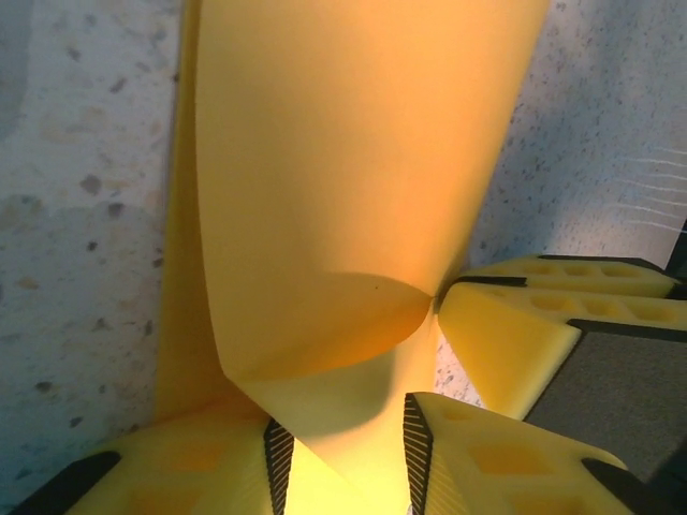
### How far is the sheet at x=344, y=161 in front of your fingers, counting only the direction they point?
approx. 1.8 centimetres

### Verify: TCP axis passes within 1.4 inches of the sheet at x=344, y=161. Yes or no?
no

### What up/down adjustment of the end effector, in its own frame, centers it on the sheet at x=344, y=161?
5.1 centimetres up

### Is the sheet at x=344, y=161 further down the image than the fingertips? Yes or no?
no

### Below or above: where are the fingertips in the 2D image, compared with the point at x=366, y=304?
below

